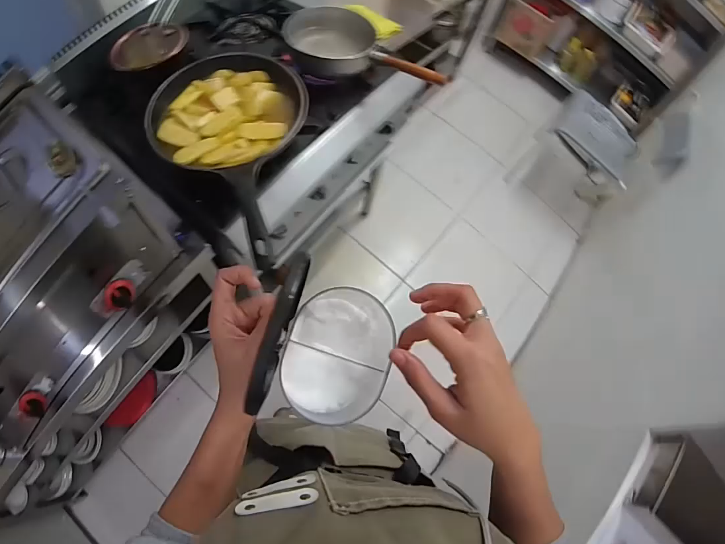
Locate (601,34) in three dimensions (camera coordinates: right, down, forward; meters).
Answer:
(1.331, -1.289, 1.643)

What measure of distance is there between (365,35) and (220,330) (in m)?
0.74

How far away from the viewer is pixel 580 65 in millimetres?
1838

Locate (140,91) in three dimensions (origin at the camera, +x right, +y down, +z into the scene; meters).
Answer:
(-0.502, -0.427, 0.766)

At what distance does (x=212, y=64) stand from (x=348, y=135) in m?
0.33

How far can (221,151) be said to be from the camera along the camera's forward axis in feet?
2.12

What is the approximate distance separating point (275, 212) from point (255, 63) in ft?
1.01

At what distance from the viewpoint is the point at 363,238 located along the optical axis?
159.3cm

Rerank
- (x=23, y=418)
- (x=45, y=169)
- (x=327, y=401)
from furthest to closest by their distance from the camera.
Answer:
(x=23, y=418), (x=45, y=169), (x=327, y=401)

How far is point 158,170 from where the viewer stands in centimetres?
72.2

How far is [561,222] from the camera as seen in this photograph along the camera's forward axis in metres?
1.78

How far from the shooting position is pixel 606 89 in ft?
6.58

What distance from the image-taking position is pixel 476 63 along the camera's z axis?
6.610 feet

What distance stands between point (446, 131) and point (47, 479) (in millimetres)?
2088

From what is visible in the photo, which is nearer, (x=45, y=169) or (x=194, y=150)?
(x=45, y=169)

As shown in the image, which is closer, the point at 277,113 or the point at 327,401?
the point at 327,401

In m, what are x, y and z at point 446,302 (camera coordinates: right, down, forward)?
(0.066, 0.023, 0.311)

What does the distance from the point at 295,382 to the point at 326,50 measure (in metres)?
0.69

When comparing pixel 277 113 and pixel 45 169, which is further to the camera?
pixel 277 113

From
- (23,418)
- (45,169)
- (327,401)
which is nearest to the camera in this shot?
(327,401)

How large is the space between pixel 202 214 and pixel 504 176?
1493mm

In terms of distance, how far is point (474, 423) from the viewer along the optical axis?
10.35 inches

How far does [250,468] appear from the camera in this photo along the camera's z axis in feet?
1.49
